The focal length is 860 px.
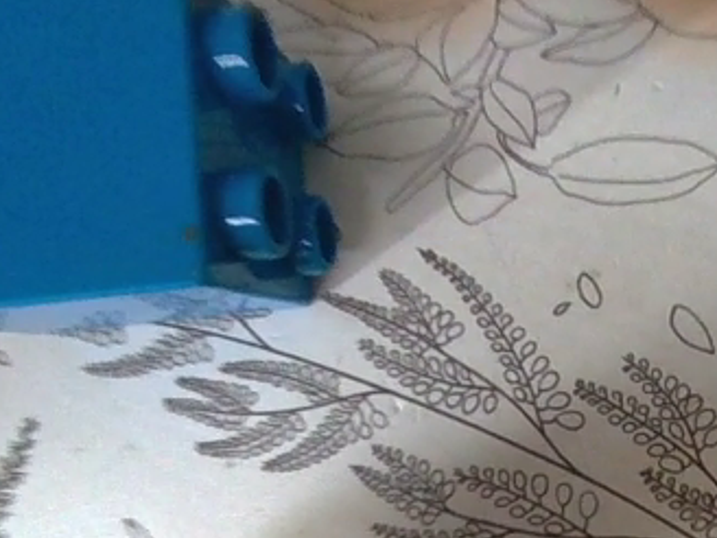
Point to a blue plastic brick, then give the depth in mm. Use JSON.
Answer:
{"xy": [12, 134], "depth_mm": 88}

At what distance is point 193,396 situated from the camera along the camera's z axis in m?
0.12

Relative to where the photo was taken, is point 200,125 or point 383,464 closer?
point 200,125

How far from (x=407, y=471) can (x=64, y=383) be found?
0.05m

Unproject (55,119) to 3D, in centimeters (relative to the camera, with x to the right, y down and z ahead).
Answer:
(-2.8, -1.4, 8.7)

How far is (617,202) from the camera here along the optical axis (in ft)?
0.34

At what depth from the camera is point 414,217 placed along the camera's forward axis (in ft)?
0.36

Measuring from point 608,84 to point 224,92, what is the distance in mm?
47

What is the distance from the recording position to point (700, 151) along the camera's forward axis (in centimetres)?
10.0

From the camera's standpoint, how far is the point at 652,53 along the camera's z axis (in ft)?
0.34

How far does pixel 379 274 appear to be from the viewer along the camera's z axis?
4.32 inches

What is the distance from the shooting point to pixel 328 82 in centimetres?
11.4

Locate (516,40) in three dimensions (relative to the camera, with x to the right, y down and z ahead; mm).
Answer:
(20, -28, 108)

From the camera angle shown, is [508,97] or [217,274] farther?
[508,97]

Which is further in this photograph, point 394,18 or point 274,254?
point 394,18

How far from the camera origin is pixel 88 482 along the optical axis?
0.386 feet

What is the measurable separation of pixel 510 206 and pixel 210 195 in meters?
0.04

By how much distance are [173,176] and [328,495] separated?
47mm
